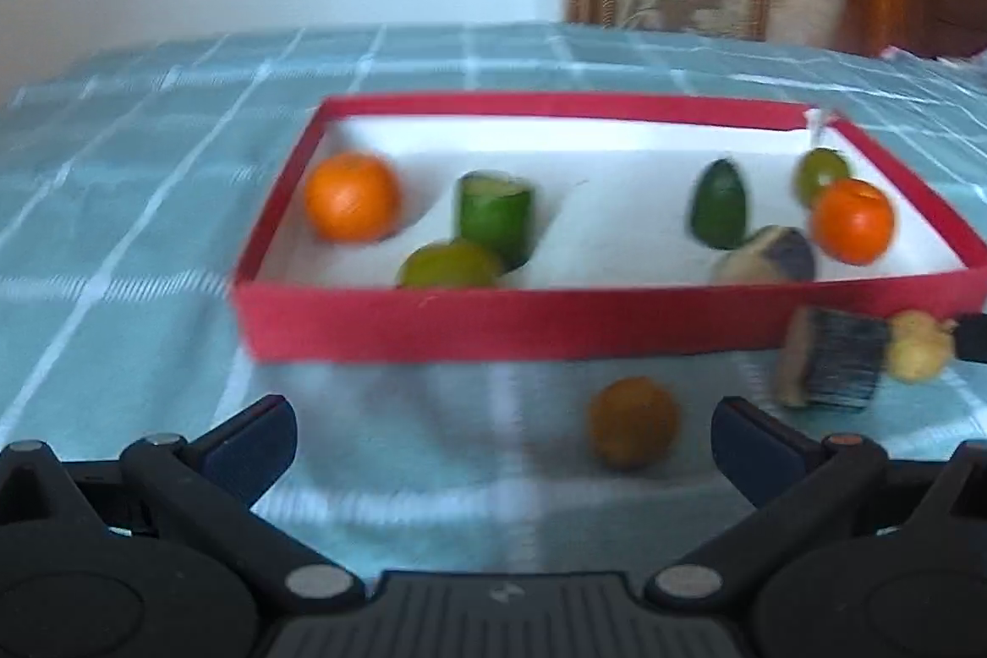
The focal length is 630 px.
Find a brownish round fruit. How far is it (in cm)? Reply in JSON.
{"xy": [632, 416], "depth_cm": 16.9}
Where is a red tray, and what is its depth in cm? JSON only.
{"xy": [308, 302], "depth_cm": 19.1}
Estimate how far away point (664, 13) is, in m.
0.924
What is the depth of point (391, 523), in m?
0.156
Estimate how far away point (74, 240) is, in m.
0.268
